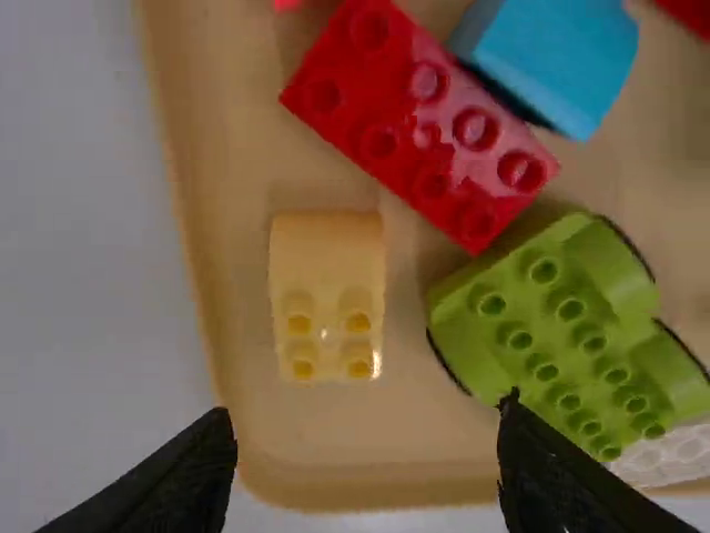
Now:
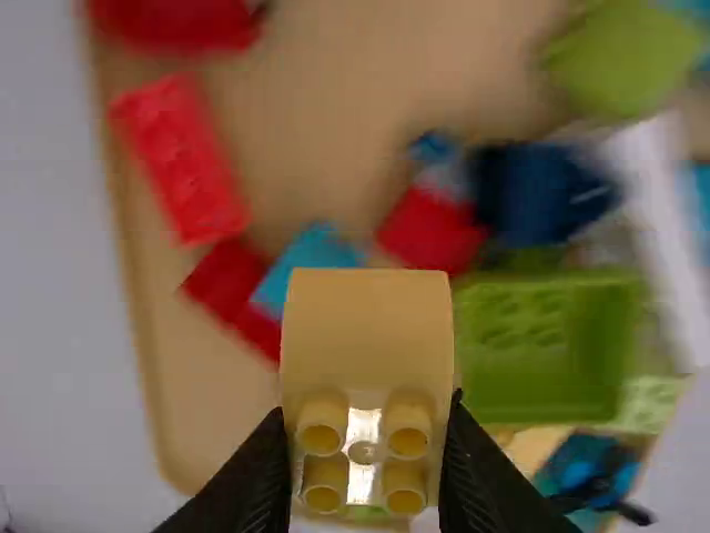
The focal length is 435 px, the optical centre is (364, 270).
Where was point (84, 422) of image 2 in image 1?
[111, 405]
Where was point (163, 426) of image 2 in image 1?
[251, 389]
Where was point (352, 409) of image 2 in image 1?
moved
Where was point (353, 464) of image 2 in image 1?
moved
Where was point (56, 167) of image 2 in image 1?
out of view
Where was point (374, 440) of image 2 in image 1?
moved
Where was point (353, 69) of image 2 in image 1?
out of view
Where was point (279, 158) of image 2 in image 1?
out of view
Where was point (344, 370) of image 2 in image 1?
moved
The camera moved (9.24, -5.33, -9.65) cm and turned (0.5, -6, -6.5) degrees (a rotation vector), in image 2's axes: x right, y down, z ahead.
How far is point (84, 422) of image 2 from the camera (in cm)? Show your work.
In image 1: (111, 405)
Lens distortion: small
With the camera's turn undone = (111, 405) rotated by (-0.5, 6, 6.5) degrees = (155, 376)
Parallax in x = 155 - 84 = 71 px
Pixels from centre = 155 - 364 = -209 px
Depth = (focal length * move right - pixels from centre * move ahead) / parallax = (435 * 9.24 - (-209) * (-9.65)) / 71 = (4019.4 - 2016.85) / 71 = 2002.55 / 71 = 28.2 cm
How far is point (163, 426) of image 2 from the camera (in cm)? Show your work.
In image 1: (251, 389)
Lens distortion: small
With the camera's turn undone = (251, 389) rotated by (-0.5, 6, 6.5) degrees = (286, 380)
Parallax in x = 286 - 163 = 123 px
Pixels from centre = 286 - 364 = -78 px
Depth = (focal length * move right - pixels from centre * move ahead) / parallax = (435 * 9.24 - (-78) * (-9.65)) / 123 = (4019.4 - 752.7) / 123 = 3266.7 / 123 = 26.6 cm
